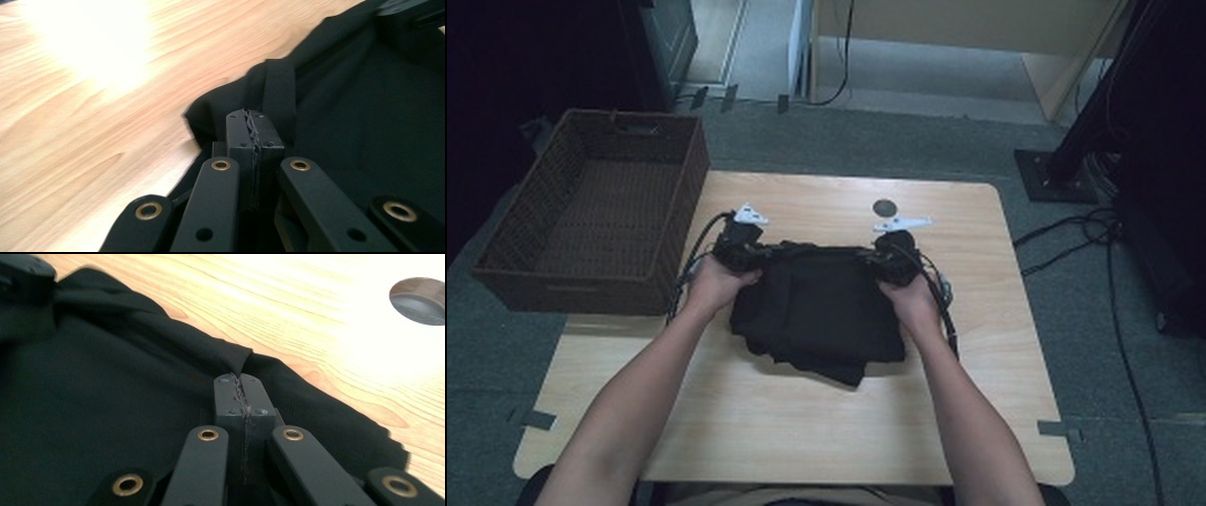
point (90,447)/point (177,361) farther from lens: point (177,361)
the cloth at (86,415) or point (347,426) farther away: cloth at (86,415)
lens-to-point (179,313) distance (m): 0.202
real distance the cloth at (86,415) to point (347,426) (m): 0.139
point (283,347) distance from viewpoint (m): 0.176
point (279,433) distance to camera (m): 0.072
